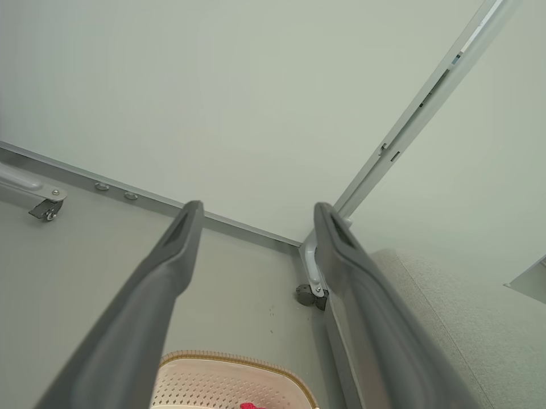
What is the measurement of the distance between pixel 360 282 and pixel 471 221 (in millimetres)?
1183

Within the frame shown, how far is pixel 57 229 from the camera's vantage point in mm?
629

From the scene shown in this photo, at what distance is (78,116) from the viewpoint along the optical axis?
2.081ft

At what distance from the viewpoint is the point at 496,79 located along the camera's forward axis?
0.747m

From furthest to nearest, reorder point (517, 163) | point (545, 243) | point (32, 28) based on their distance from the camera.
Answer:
1. point (545, 243)
2. point (517, 163)
3. point (32, 28)

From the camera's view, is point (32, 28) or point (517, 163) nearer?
point (32, 28)

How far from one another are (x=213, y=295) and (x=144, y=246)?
22.4cm

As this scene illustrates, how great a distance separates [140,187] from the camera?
0.772m

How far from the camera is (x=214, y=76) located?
63.7 centimetres

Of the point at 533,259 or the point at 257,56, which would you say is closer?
the point at 257,56

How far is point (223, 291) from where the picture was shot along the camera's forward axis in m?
0.750

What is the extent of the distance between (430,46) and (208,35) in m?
0.525

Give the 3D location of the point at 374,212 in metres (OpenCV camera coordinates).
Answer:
(0.335, 0.027, 0.953)

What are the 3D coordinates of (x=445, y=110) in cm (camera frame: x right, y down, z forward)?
(46.9, -25.6, 77.9)

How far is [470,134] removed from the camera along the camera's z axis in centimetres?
83.3

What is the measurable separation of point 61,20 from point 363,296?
29.92 inches

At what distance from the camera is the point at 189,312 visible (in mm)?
654

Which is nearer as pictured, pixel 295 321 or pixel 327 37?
pixel 327 37

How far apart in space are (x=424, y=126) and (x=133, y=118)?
77.7 centimetres

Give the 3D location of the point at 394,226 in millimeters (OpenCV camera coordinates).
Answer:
(422, 76, 1003)

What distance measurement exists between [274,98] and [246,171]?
214mm

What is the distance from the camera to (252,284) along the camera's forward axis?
2.700 feet

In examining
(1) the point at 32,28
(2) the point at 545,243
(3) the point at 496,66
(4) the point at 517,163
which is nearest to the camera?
(1) the point at 32,28
